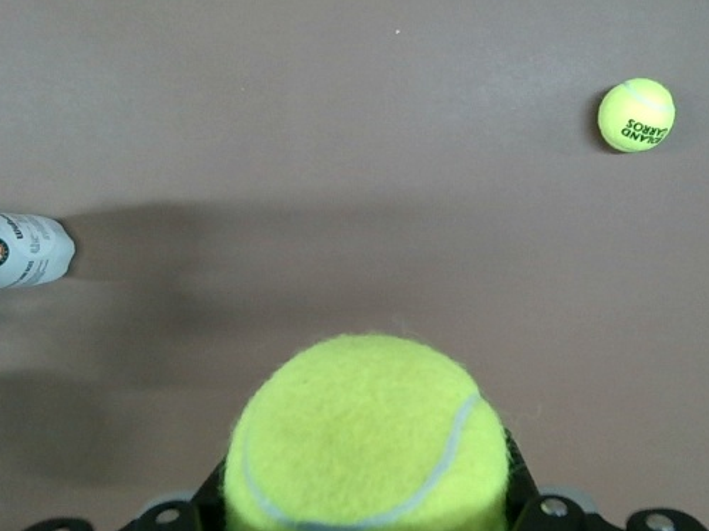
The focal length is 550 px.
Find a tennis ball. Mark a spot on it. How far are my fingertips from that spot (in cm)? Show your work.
Where the fingertips would meet: pixel (376, 450), depth ~ 16.4 cm
Tennis ball: pixel (367, 476), depth ~ 10.5 cm
Ahead = object depth - fingertip depth = 10.5 - 16.4 = -5.9 cm
Right of the fingertips ~ 0.2 cm
Down from the fingertips ~ -1.7 cm
Straight-line distance = sqrt(ahead**2 + right**2 + down**2) = sqrt((-5.9)**2 + 0.2**2 + (-1.7)**2) = 6.1 cm
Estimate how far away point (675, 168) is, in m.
0.56
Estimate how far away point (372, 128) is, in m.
0.57
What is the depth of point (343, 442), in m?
0.11
